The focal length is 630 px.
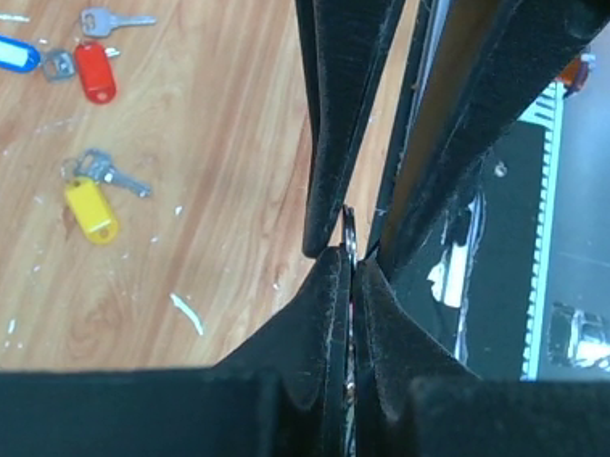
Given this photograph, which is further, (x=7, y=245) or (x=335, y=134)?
(x=7, y=245)

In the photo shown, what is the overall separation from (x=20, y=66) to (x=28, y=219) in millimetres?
111

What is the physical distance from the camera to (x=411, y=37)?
0.52 m

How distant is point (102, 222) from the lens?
43.0 cm

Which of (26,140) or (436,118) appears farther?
(26,140)

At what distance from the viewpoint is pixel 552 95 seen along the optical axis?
53.5cm

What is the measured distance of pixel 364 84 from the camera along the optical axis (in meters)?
0.12

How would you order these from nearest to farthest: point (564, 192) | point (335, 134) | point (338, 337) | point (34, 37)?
point (338, 337) → point (335, 134) → point (34, 37) → point (564, 192)

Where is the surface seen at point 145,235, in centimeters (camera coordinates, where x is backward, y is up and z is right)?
(-43.8, -0.4, -10.8)

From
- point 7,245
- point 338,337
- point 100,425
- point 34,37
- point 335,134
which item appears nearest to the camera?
point 100,425

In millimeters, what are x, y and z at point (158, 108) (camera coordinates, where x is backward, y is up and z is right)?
(-462, 88, -106)

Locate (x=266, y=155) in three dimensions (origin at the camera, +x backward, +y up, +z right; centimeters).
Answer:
(-47.0, 5.5, -2.8)

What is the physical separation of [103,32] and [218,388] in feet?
1.57

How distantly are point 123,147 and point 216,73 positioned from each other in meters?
0.09

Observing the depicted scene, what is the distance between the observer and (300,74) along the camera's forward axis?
0.49m

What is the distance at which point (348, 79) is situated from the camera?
0.376 ft

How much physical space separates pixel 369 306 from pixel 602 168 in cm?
49.3

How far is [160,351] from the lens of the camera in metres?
0.42

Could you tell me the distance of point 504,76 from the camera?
110 mm

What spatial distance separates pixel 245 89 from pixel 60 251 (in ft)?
0.57

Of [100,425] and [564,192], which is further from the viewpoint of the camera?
[564,192]

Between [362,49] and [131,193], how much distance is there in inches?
14.09

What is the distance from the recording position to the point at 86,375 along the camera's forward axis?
0.119 ft
